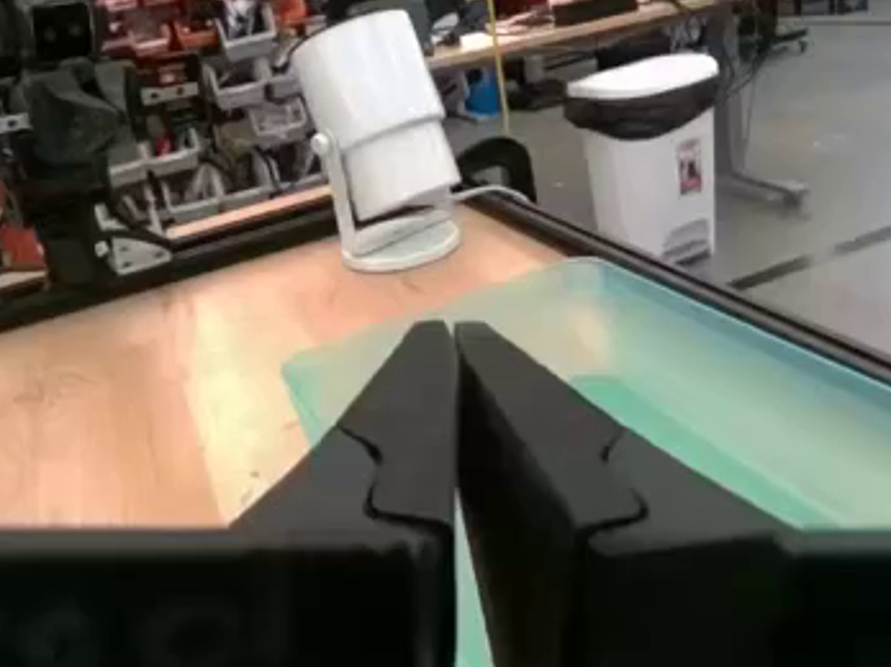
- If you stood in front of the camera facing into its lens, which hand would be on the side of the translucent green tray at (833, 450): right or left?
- Left
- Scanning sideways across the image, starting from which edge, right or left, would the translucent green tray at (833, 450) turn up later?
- Left
